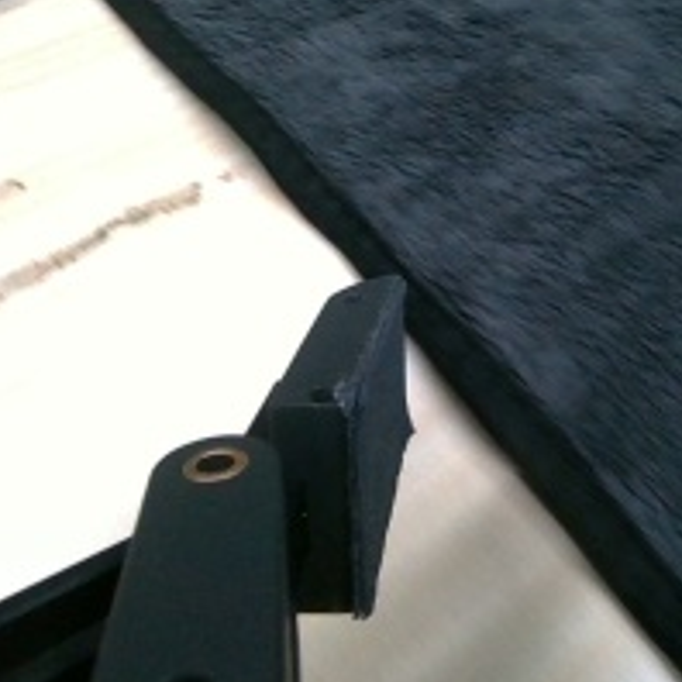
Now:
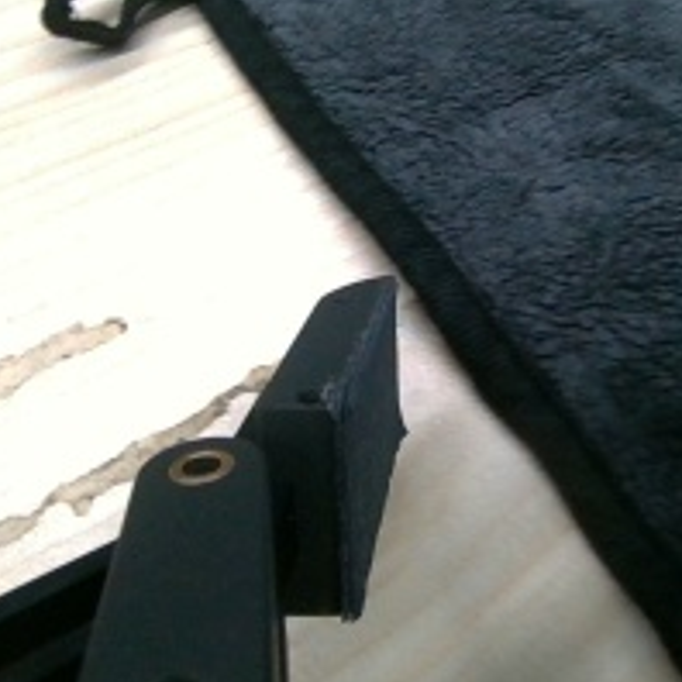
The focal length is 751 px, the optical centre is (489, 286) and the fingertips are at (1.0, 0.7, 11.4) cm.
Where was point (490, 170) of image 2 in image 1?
[311, 67]
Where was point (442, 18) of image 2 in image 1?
out of view
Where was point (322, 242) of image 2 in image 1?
[179, 124]
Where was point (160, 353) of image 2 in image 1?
[57, 202]
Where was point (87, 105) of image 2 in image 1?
out of view
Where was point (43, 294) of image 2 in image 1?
out of view
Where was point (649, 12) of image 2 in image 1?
out of view
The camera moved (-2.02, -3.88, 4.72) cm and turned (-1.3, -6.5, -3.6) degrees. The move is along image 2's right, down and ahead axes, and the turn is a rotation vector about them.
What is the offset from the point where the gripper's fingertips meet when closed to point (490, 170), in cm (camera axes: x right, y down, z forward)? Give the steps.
In image 1: (311, 67)
Lens distortion: small
With the camera's turn undone = (311, 67) rotated by (1.3, 6.5, 3.6) degrees = (412, 45)
Parallax in y = 45 - 170 = -125 px
Pixels from centre = 45 - 286 = -241 px
Depth = (focal length * move down - pixels from centre * move ahead) / parallax = (751 * (-3.88) - (-241) * 4.72) / (-125) = (-2913.88 - (-1137.52)) / (-125) = -1776.36 / (-125) = 14.2 cm
Right of the camera = (x - centre x) * depth / focal length = (490 - 489) * 14.2 / 751 = 0.0 cm
Down from the camera = (y - centre y) * depth / focal length = (170 - 286) * 14.2 / 751 = -2.2 cm
From the fingertips = (right, down, depth) - fingertips = (0.0, -2.2, 14.2) - (1.0, 0.7, 11.4) = (-1.0, -2.9, 2.8) cm
Would closing now pinch that exact spot? no
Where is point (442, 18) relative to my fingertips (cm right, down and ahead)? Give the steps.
In image 1: out of view, so can't triangulate
Depth ~ 16.8 cm
Right of the camera = (x - centre x) * depth / focal length = (442 - 489) * 16.8 / 751 = -1.1 cm
Down from the camera = (y - centre y) * depth / focal length = (18 - 286) * 16.8 / 751 = -6.0 cm
From the fingertips = (right, down, depth) - fingertips = (-1.1, -6.0, 16.8) - (1.0, 0.7, 11.4) = (-2.1, -6.7, 5.4) cm
Would closing now pinch that exact spot? no
